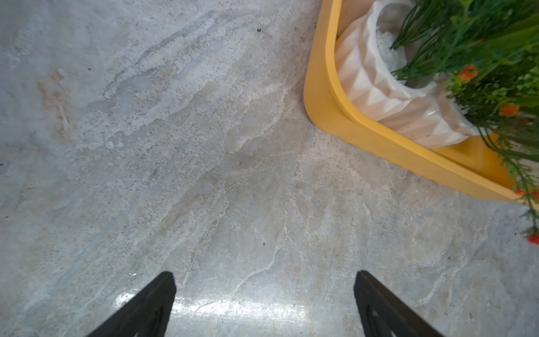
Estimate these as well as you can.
(1) Estimate how much forward motion is left before the fingertips draw even with the yellow box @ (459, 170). (in cm)
Solution: The yellow box: 9.5 cm.
(2) Should the jaws be shifted right to match up with the yellow box?
Solution: yep
